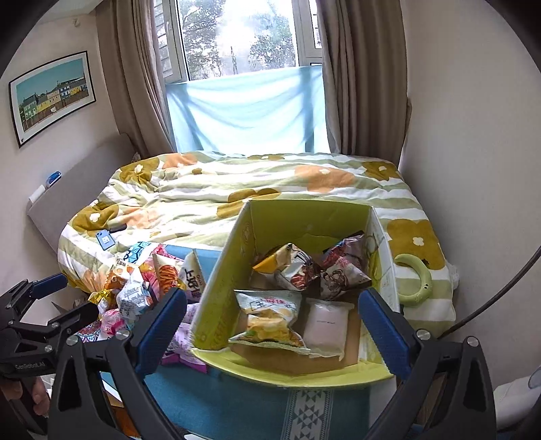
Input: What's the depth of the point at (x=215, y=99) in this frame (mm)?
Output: 1244
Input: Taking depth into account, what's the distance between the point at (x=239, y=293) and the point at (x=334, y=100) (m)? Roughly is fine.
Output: 1.19
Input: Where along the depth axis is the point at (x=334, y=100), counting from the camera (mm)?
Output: 1013
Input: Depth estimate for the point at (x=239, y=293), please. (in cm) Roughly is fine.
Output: 31
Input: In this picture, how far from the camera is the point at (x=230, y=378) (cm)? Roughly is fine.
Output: 26
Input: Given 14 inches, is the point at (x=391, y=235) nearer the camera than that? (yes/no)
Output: No
